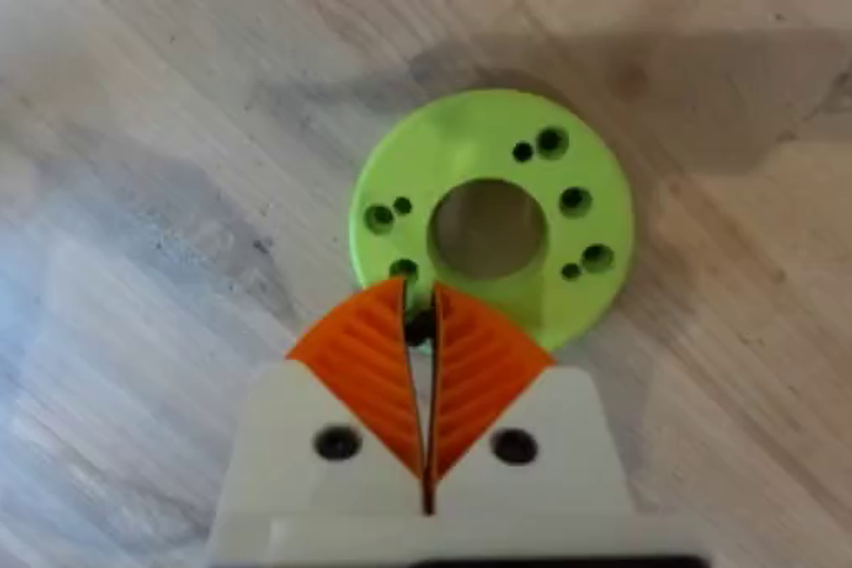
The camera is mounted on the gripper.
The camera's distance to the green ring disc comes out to 180 millimetres.
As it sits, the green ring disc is 42 millimetres tall.
